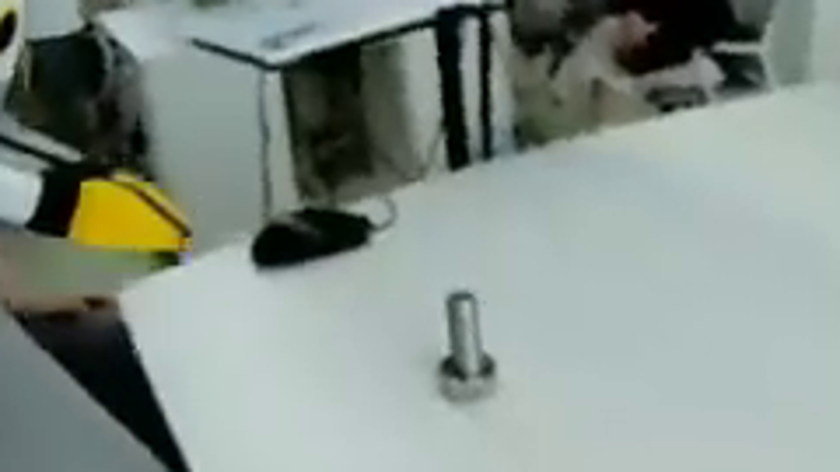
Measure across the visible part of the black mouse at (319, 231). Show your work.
True size ≈ 10.6 cm
Opposite edges: (252, 249), (364, 219)
Size in pixels = √((364 − 252)² + (249 − 219)²) = 116 px
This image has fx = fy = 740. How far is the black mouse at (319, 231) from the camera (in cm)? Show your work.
Distance from the camera = focal length × true size ÷ size in pixels = 740 × 10.6 ÷ 116 = 67.6 cm
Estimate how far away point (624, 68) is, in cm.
249.6
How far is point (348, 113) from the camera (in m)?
2.79
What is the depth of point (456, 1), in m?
0.79
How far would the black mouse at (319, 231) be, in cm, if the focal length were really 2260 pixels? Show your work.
Distance from the camera = focal length × true size ÷ size in pixels = 2260 × 10.6 ÷ 116 = 206.5 cm
